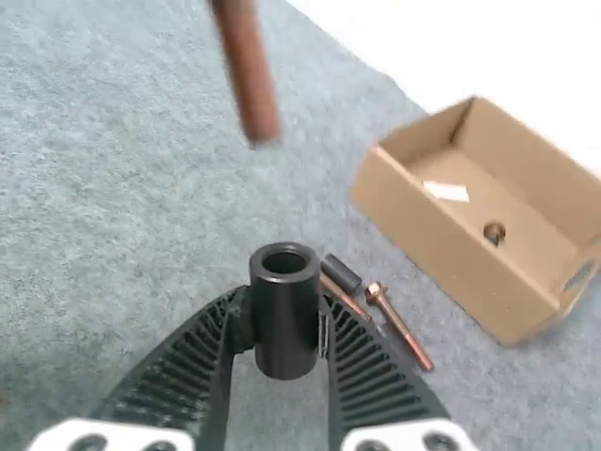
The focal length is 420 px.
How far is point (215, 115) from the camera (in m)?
0.432
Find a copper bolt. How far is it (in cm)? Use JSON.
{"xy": [377, 296], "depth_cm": 33.1}
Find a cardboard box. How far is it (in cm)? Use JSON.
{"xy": [466, 169], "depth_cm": 47.7}
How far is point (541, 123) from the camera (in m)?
0.453
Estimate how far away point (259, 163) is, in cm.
40.6
